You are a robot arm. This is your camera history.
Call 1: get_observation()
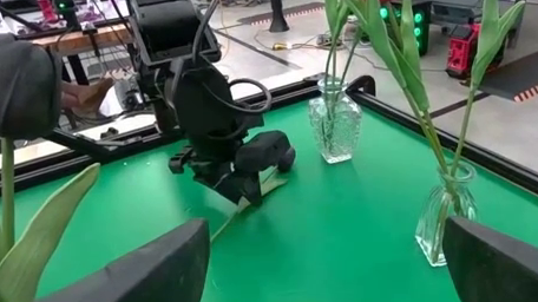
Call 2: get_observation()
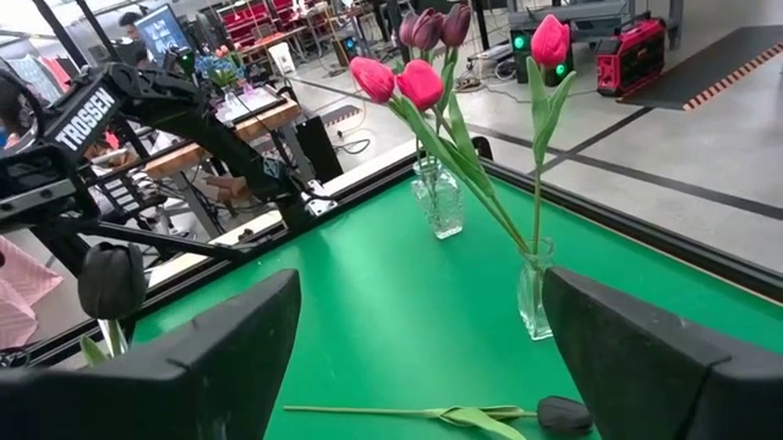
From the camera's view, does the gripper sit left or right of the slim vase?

left

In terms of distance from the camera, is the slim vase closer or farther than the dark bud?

farther

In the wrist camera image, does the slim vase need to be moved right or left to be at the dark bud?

left

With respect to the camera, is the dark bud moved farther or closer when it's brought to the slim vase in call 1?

farther

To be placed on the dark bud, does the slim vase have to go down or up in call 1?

up

